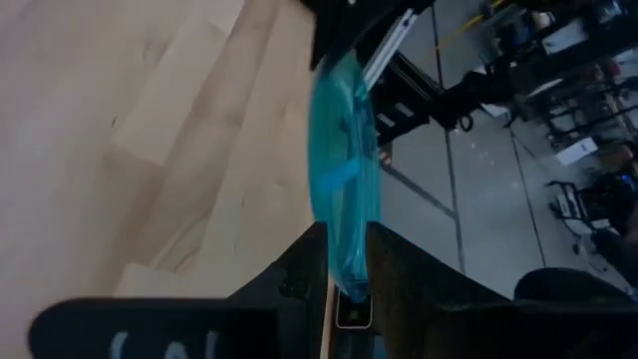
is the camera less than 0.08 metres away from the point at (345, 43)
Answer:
no
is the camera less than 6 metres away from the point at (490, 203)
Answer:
yes
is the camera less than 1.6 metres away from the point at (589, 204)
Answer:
no
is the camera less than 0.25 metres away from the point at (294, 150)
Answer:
no
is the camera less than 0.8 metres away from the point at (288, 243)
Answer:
yes
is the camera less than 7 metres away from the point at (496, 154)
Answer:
yes
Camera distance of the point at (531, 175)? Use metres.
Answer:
4.00
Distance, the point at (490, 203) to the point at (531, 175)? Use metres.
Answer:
1.51
